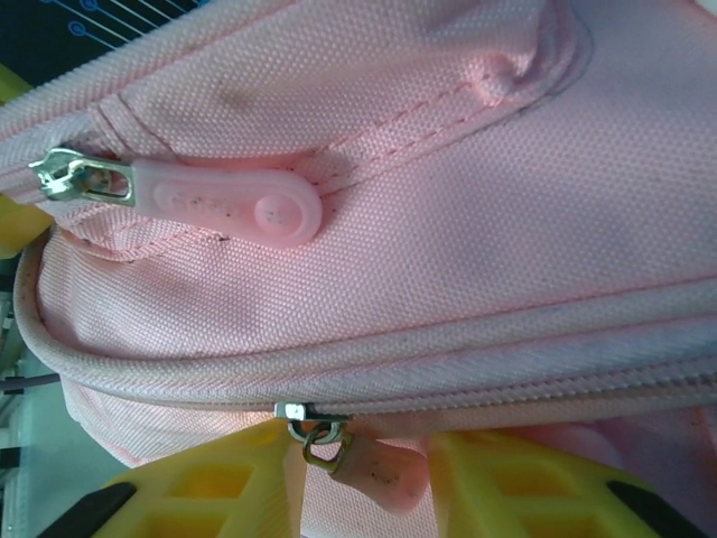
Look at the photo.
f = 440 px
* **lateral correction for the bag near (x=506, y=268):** Right 20mm
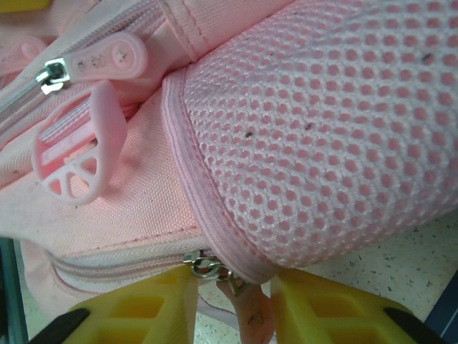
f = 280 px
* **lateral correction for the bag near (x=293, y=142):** Right 15mm
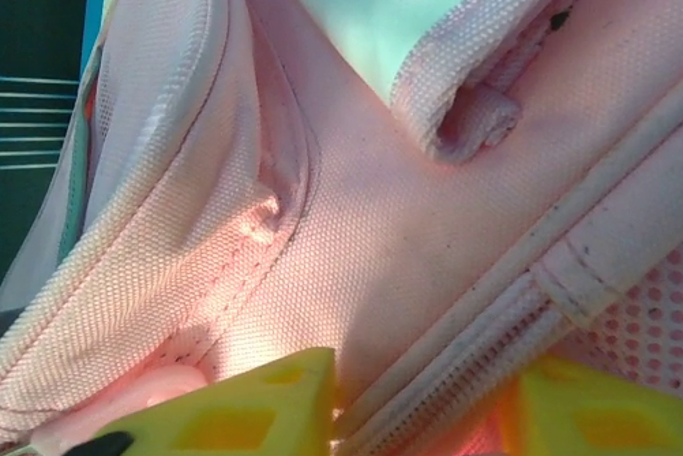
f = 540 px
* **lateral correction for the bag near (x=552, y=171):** Right 19mm
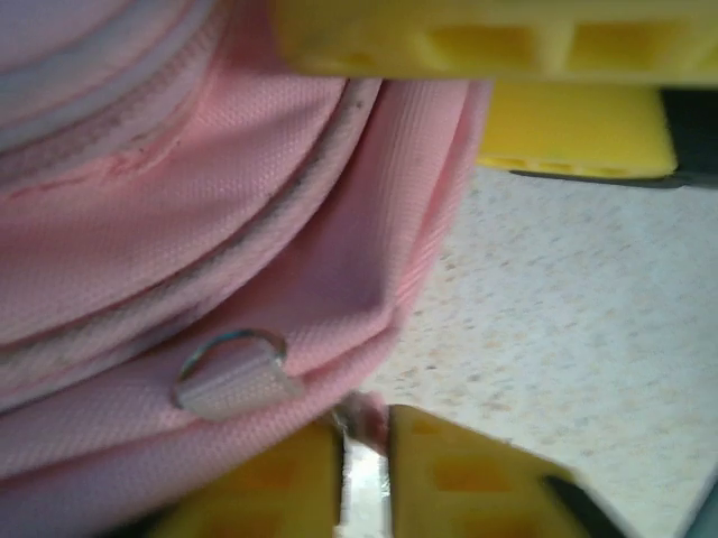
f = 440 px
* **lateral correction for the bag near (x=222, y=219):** Left 22mm
